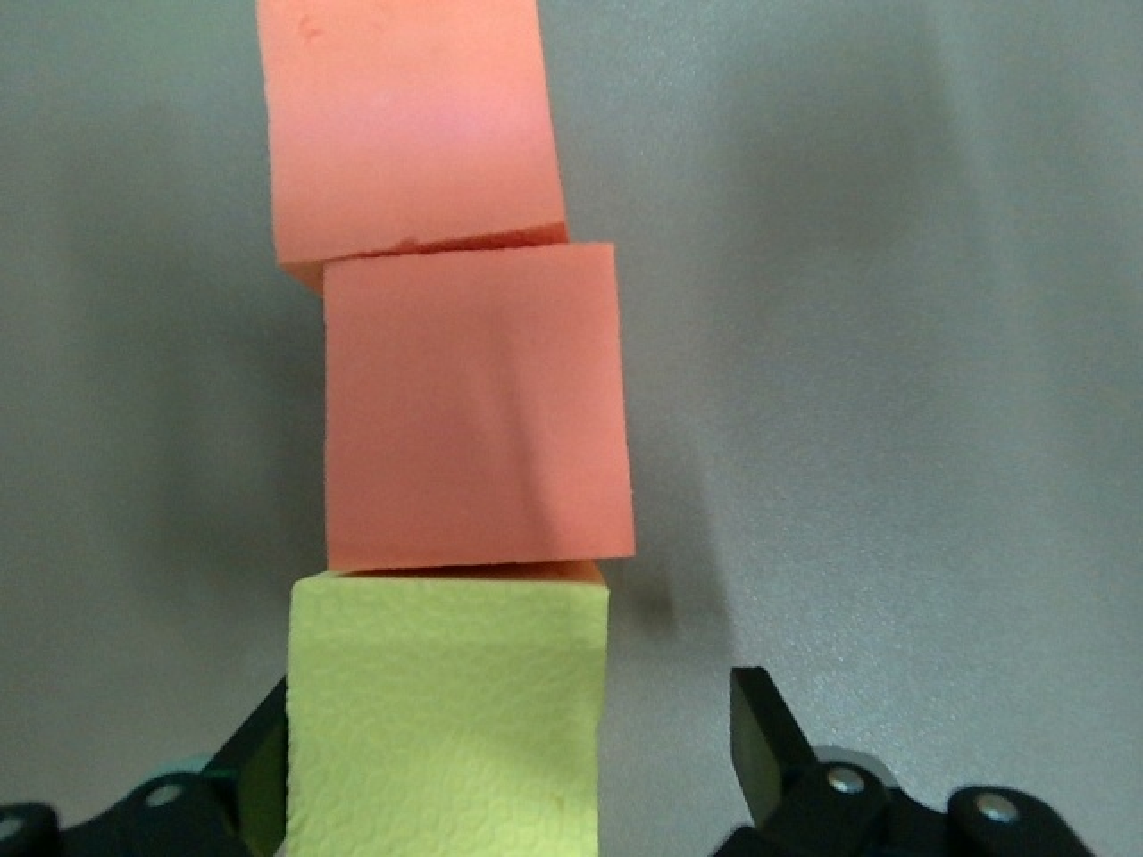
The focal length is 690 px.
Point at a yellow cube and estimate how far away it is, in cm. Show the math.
Position in the image: (447, 715)
Endpoints: (286, 715), (598, 719)
Size in pixels = sqrt((598 - 286)^2 + (719 - 715)^2) = 312 px
Real size: about 5.6 cm
Depth = focal length * real size / size in pixels = 690 * 5.6 / 312 = 12.4 cm
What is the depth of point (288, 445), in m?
0.192
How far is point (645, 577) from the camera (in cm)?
18.5
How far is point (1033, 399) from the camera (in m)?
0.184
